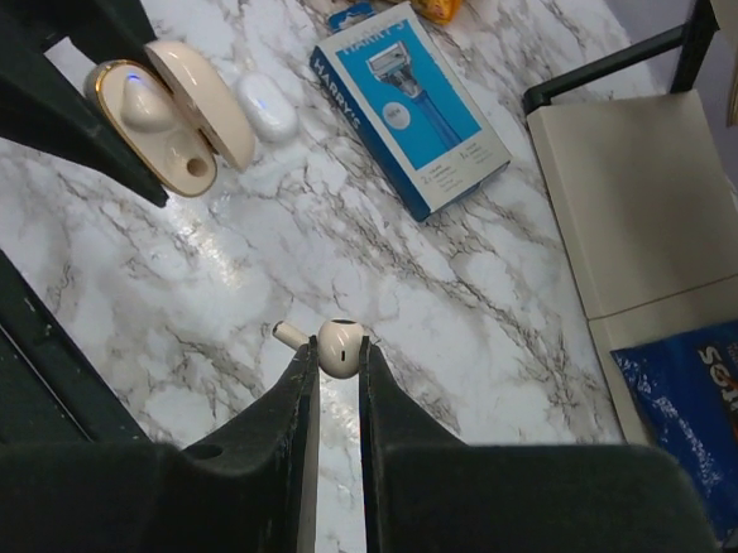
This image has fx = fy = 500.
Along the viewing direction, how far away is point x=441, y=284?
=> around 48.4 centimetres
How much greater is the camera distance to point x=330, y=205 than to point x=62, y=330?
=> around 8.7 centimetres
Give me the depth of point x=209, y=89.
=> around 16.7 centimetres
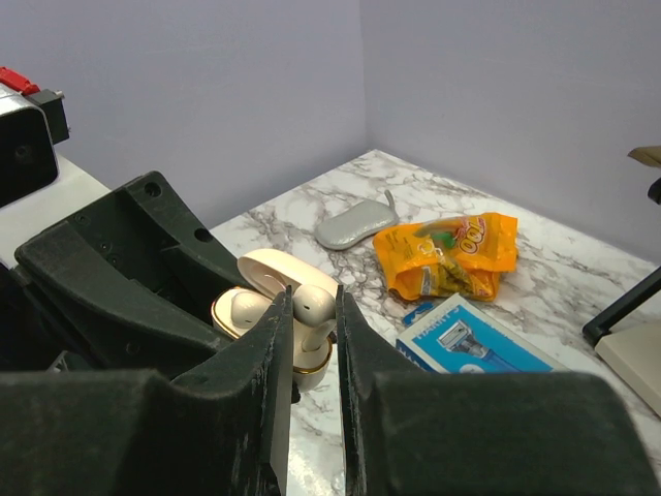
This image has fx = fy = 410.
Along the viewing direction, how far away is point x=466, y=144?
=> around 78.6 centimetres
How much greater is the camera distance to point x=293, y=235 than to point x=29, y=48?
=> around 22.1 centimetres
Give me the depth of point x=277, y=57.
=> around 75.2 centimetres
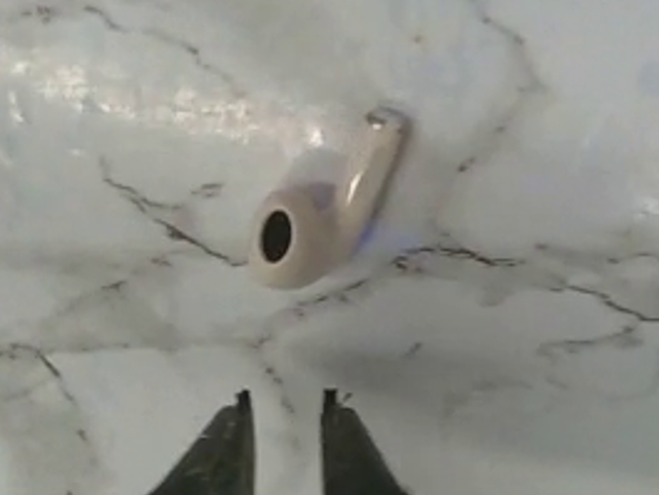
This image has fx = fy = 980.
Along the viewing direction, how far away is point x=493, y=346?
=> around 15.9 centimetres
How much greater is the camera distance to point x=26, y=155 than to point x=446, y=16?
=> around 2.1 centimetres
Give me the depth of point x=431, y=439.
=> around 16.8 centimetres
